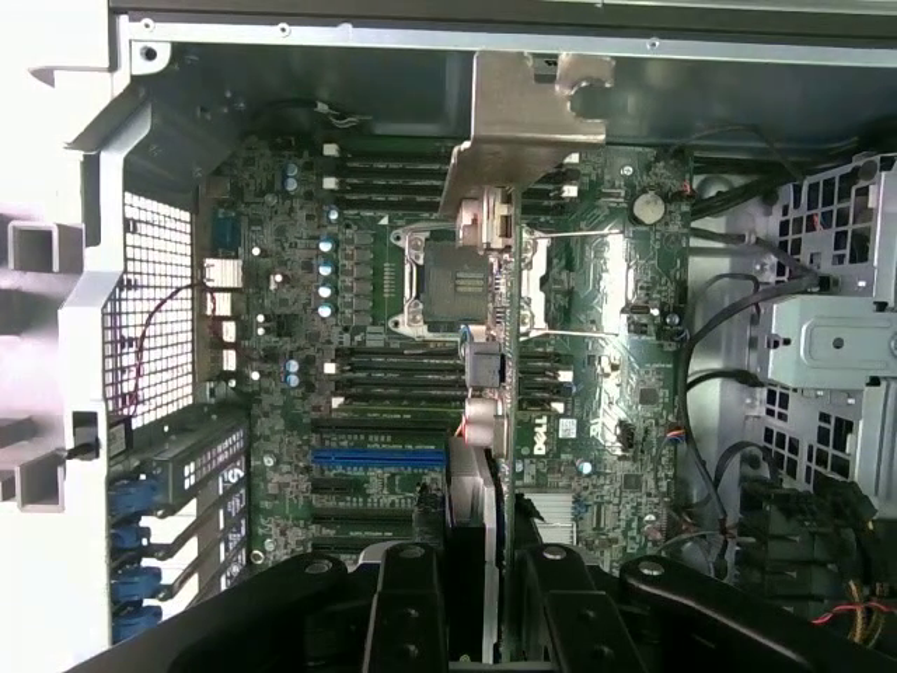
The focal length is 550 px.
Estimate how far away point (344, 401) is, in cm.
34.4
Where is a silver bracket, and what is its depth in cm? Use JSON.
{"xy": [833, 342], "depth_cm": 28.2}
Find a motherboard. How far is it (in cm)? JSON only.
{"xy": [362, 302], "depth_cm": 35.5}
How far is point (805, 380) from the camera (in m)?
0.285
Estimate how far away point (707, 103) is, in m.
0.265
